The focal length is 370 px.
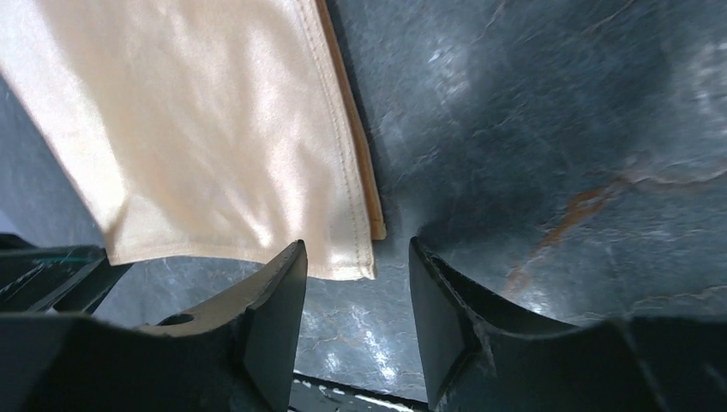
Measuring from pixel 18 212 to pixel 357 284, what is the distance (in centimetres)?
60.4

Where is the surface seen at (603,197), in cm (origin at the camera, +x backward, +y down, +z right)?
(-10.4, -0.3, 6.9)

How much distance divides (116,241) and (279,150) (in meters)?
0.21

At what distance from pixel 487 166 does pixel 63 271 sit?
292mm

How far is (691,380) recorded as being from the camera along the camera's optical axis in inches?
1.21

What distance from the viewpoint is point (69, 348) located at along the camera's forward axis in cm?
3.3

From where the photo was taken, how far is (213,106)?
0.17 m

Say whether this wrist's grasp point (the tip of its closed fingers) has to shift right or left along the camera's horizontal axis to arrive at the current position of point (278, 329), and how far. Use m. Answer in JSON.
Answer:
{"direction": "left", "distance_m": 0.020}

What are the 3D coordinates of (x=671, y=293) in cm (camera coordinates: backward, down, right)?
(-10.7, 2.5, 9.0)

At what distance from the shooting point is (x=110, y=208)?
27.7 cm

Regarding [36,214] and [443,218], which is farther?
[36,214]

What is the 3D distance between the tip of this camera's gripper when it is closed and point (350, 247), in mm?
16

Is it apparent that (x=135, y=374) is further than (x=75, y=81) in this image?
No

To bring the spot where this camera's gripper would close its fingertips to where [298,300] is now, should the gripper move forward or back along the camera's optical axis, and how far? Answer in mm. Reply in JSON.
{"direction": "back", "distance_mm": 22}

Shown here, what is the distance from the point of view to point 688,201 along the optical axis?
0.09 metres

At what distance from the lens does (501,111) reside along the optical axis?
0.355 feet

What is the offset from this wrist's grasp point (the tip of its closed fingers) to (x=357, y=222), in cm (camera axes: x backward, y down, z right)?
(-0.6, -1.0, 0.0)

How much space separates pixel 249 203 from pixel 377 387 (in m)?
0.13

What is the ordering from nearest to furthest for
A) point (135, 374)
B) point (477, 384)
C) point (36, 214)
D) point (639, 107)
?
1. point (135, 374)
2. point (477, 384)
3. point (639, 107)
4. point (36, 214)

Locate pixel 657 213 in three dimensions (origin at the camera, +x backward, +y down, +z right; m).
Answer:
(-0.099, 0.002, 0.080)

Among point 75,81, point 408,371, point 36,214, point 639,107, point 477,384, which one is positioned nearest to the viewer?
point 477,384

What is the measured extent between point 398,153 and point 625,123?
68 mm

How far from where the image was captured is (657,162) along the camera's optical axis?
9.4 centimetres

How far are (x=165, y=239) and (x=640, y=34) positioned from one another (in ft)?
0.95

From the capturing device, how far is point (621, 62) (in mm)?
88

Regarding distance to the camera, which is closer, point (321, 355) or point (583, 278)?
point (583, 278)

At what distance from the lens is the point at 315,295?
21.1cm
